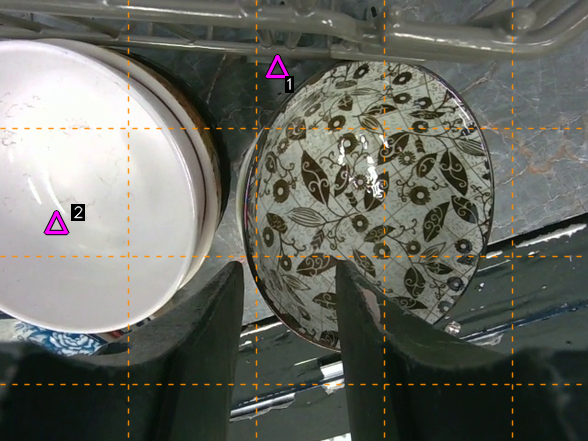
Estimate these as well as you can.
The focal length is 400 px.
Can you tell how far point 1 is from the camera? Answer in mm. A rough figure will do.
roughly 229mm
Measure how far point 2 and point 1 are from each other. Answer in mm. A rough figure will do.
roughly 144mm
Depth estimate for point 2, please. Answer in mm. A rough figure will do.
roughly 188mm
